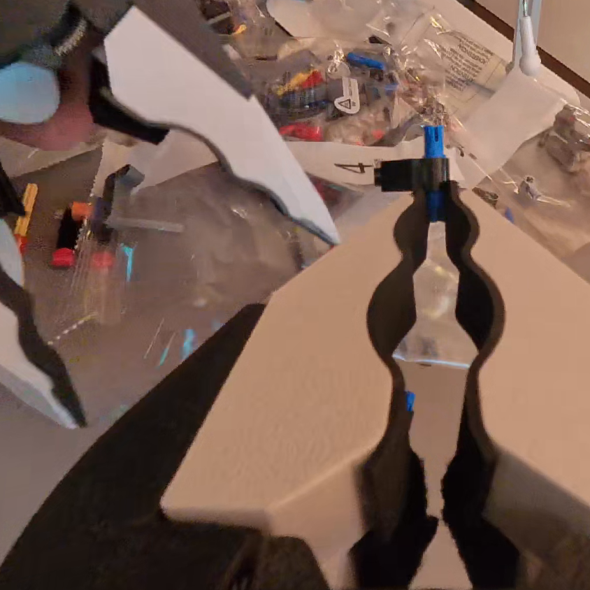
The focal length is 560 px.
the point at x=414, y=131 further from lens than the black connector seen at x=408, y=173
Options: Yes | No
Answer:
Yes
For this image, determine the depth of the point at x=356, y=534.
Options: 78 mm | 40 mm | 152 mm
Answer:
78 mm
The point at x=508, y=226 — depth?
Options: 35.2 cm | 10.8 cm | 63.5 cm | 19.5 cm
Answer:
10.8 cm
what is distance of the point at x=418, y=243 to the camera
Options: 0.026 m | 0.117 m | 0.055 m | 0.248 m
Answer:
0.117 m
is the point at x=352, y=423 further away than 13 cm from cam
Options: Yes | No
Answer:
No
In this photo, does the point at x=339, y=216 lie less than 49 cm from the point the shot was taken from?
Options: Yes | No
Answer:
Yes
